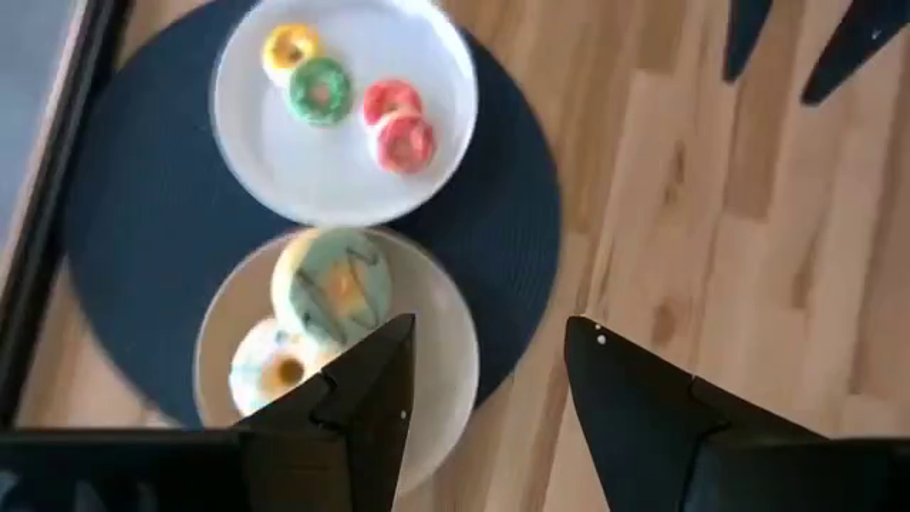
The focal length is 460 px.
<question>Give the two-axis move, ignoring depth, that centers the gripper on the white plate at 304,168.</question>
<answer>Left: 12.6 cm and up: 0.3 cm</answer>
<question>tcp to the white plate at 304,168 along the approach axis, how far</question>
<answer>Approx. 25.0 cm</answer>
